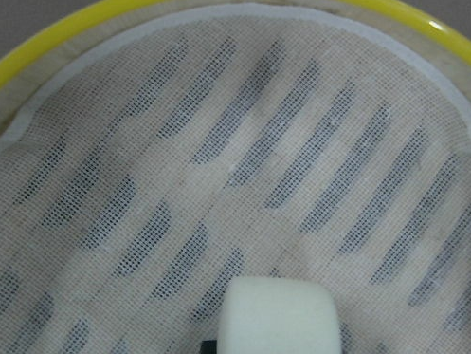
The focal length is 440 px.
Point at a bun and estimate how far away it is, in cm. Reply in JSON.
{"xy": [280, 316], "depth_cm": 11.6}
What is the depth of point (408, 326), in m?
0.159
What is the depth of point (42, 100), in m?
0.147
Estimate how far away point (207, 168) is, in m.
0.160
